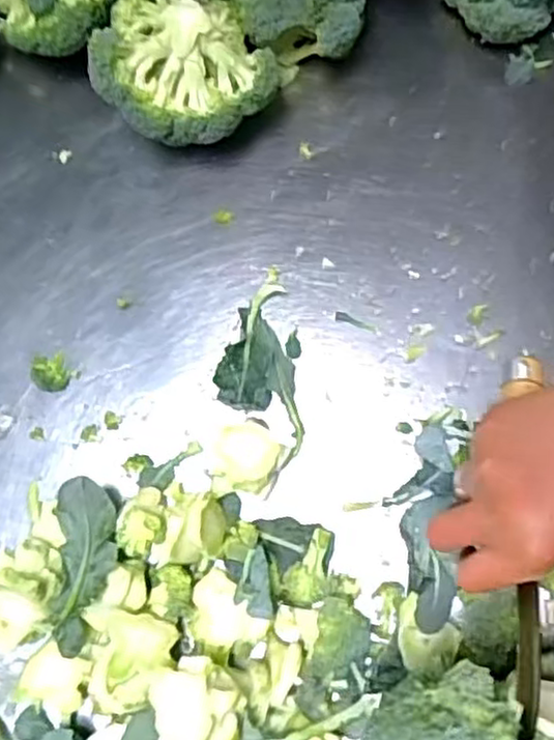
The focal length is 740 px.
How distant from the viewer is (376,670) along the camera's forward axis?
478 mm

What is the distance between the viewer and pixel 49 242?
57.6 cm

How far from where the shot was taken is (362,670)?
1.576 ft

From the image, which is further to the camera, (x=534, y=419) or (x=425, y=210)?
(x=425, y=210)

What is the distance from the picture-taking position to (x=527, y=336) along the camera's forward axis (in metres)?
0.533

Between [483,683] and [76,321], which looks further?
[76,321]

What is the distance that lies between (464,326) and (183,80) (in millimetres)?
272

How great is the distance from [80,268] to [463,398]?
0.304m

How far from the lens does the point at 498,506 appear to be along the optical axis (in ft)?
1.167

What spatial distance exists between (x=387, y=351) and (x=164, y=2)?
12.17 inches

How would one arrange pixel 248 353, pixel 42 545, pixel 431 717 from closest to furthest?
pixel 431 717 → pixel 42 545 → pixel 248 353

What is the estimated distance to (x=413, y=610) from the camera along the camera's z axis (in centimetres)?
48.0

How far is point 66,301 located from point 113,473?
13.5cm

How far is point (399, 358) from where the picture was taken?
1.756 ft

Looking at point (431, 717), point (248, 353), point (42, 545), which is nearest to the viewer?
point (431, 717)

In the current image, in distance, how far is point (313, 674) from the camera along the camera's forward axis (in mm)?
473

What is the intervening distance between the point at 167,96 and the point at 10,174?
0.155m

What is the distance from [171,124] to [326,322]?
0.594 ft

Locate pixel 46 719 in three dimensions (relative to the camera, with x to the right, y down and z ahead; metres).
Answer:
(-0.148, 0.224, 0.496)

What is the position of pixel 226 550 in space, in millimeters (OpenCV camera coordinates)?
(-33, 118, 493)

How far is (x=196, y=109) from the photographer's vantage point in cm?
52.2

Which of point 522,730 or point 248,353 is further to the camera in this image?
point 248,353

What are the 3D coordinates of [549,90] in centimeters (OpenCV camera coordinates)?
(21.9, -22.4, 56.9)
